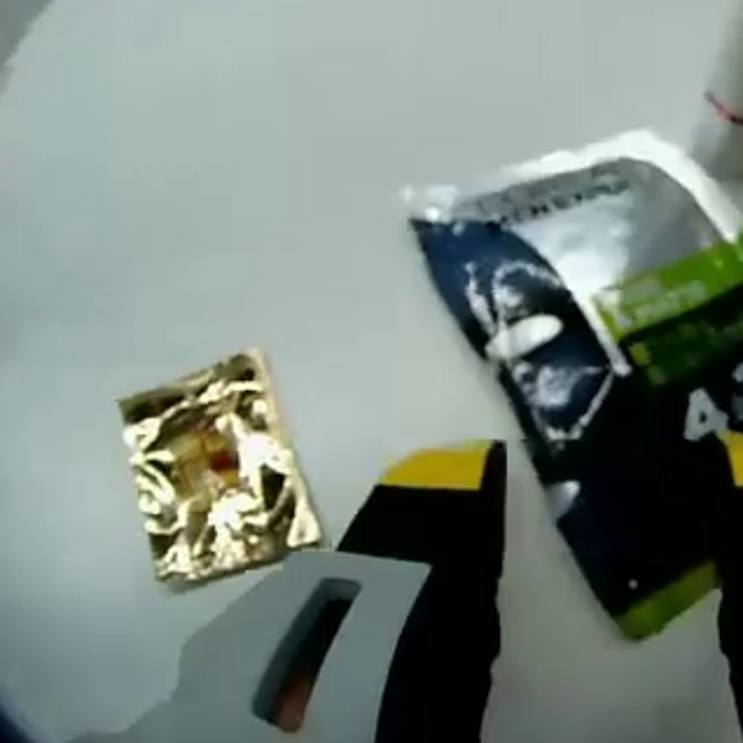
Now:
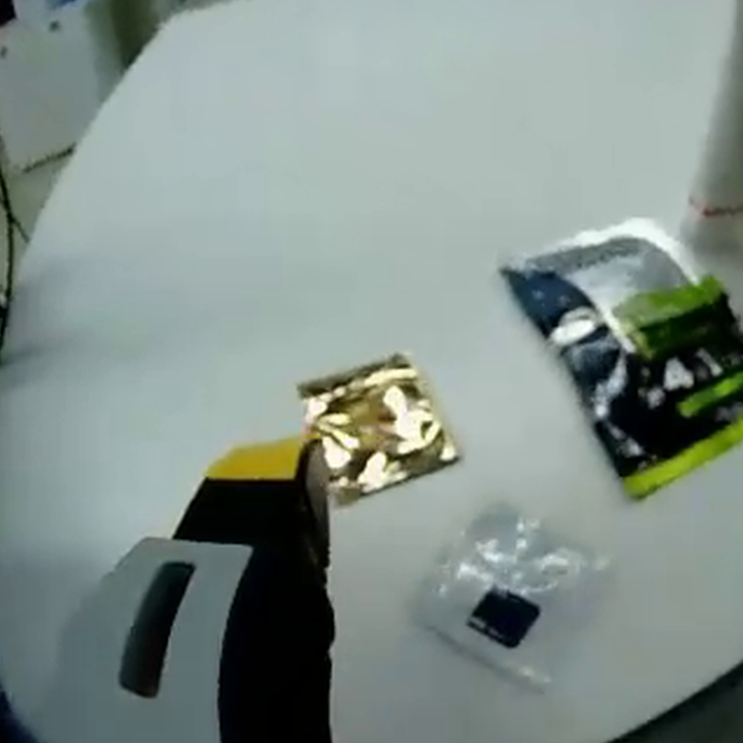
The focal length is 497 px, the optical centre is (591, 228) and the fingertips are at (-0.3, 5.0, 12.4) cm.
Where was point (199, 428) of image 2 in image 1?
[21, 464]
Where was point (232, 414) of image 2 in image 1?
[52, 442]
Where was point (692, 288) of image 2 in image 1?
[726, 250]
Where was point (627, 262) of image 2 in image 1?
[619, 204]
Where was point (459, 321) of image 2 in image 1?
[345, 302]
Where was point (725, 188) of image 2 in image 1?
out of view
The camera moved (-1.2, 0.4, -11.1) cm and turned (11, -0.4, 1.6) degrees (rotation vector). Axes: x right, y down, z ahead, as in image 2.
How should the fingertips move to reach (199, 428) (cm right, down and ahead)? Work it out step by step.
Same point in image 1: (21, 464)
Lens distortion: too large to triangulate
Depth by eye ~ 17.1 cm
Right of the camera ~ -19.2 cm
Down from the camera ~ 9.8 cm
From the fingertips = (right, down, depth) - fingertips = (-19.2, 9.8, 17.1) - (-0.3, 5.0, 12.4) = (-18.9, 4.8, 4.7) cm
If I closed now, would that point be between the fingertips? no
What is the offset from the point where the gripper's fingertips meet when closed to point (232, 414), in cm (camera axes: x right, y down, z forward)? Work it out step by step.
Same point in image 1: (52, 442)
Lens distortion: too large to triangulate
Depth by eye ~ 18.3 cm
Right of the camera ~ -17.6 cm
Down from the camera ~ 9.1 cm
From the fingertips = (right, down, depth) - fingertips = (-17.6, 9.1, 18.3) - (-0.3, 5.0, 12.4) = (-17.3, 4.1, 5.9) cm
If I closed now, would that point be between the fingertips? no
